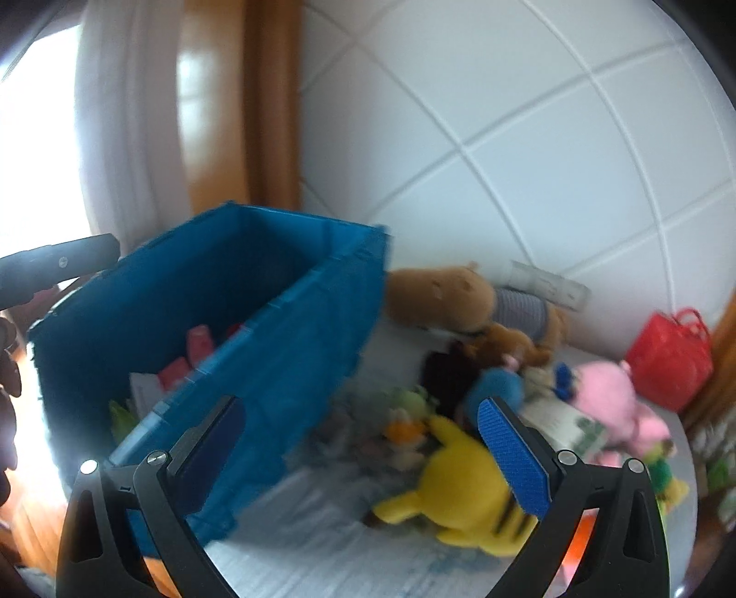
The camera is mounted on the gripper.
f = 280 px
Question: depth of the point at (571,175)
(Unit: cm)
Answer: roughly 48.8 centimetres

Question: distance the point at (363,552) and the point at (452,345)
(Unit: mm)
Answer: roughly 428 millimetres

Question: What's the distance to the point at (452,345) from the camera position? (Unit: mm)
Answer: roughly 562 millimetres

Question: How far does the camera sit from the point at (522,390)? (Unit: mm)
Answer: roughly 373 millimetres

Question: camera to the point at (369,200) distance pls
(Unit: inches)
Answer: roughly 29.8 inches

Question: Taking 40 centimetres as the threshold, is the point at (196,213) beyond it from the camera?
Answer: yes

